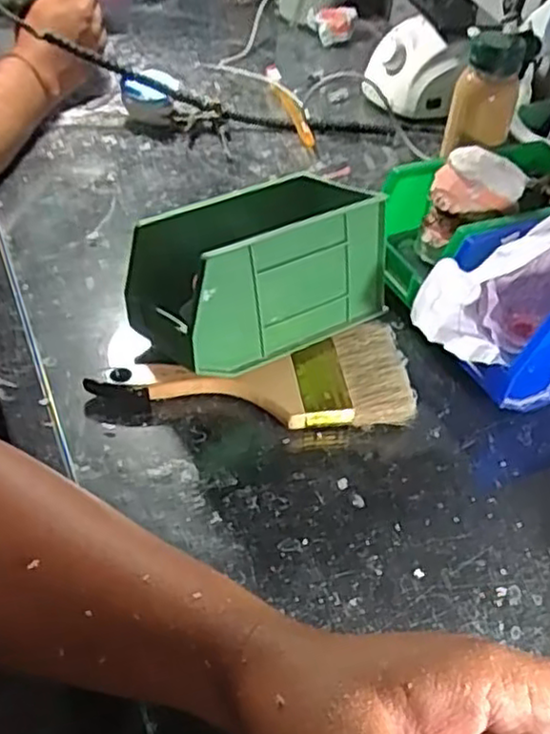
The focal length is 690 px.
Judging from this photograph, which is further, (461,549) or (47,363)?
(47,363)

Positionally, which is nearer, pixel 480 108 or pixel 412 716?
pixel 412 716

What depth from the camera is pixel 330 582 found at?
38.5cm

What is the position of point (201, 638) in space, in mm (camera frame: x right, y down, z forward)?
(-29, 108, 257)

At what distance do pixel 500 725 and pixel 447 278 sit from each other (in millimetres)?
333

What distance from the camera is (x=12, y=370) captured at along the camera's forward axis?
517 millimetres

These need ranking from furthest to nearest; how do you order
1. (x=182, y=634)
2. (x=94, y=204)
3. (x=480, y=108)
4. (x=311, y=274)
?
(x=94, y=204), (x=480, y=108), (x=311, y=274), (x=182, y=634)

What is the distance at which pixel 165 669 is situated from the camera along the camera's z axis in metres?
0.260

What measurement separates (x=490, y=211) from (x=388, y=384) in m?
0.155

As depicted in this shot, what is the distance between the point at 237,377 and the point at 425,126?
18.53 inches

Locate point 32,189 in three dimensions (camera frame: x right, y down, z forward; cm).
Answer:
(-23.3, -16.0, 71.9)

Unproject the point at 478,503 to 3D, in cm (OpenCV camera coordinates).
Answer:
(13.2, 9.0, 43.5)

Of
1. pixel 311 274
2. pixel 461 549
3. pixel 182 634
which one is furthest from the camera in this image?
pixel 311 274

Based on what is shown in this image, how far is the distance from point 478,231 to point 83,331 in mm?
300

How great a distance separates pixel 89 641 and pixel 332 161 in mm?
614

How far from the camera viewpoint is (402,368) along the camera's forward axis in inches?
19.77

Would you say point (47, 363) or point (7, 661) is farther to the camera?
point (47, 363)

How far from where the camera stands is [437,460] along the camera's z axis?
0.463 metres

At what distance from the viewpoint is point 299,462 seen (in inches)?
17.87

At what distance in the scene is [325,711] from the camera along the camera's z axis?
203 millimetres

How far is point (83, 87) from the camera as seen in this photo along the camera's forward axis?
2.767ft

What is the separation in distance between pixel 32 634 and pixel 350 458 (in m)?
0.243

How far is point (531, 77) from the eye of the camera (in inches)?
29.32
